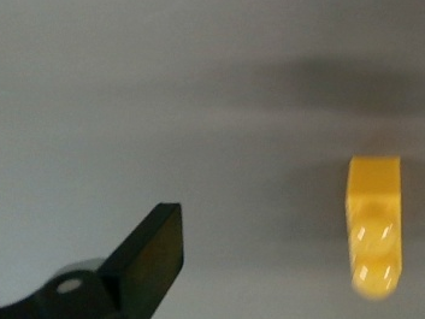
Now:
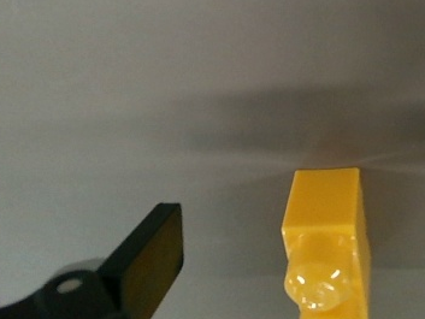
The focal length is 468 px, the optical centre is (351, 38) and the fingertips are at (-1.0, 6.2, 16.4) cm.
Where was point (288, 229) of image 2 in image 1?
[350, 196]
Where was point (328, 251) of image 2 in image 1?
[380, 213]
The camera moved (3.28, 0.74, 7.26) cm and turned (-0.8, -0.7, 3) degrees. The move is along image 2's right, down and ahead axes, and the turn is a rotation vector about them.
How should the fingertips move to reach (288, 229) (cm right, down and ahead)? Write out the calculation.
Match in image 1: (350, 196)
Lens distortion: small
Corrected for the turn = (350, 196) rotated by (0.8, 0.7, -3) degrees = (364, 188)
Shift in x = 364 − 288 = 76 px
Pixels from centre = 364 − 351 = 13 px
Depth = (focal length × move right − pixels from centre × move ahead) / shift = (468 × 3.28 − 13 × 7.26) / 76 = (1535.04 − 94.38) / 76 = 1440.66 / 76 = 19.0 cm
Right of the camera = (x − centre x) × depth / focal length = (288 − 351) × 19.0 / 468 = -2.6 cm
Down from the camera = (y − centre y) × depth / focal length = (229 − 38) × 19.0 / 468 = 7.8 cm
From the fingertips = (right, down, depth) − fingertips = (-2.6, 7.8, 19.0) − (-1.0, 6.2, 16.4) = (-1.6, 1.6, 2.6) cm
If I closed now, would that point be between the fingertips? no
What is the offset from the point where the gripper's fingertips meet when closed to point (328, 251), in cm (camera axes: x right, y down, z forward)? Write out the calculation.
Match in image 1: (380, 213)
Lens distortion: small
Corrected for the turn = (380, 213) rotated by (0.8, 0.7, -3) degrees = (394, 204)
Shift in x = 394 − 328 = 66 px
Pixels from centre = 394 − 351 = 43 px
Depth = (focal length × move right − pixels from centre × move ahead) / shift = (468 × 3.28 − 43 × 7.26) / 66 = (1535.04 − 312.18) / 66 = 1222.86 / 66 = 18.5 cm
Right of the camera = (x − centre x) × depth / focal length = (328 − 351) × 18.5 / 468 = -0.9 cm
Down from the camera = (y − centre y) × depth / focal length = (251 − 38) × 18.5 / 468 = 8.4 cm
From the fingertips = (right, down, depth) − fingertips = (-0.9, 8.4, 18.5) − (-1.0, 6.2, 16.4) = (0.1, 2.2, 2.1) cm
If I closed now, would that point be between the fingertips? no
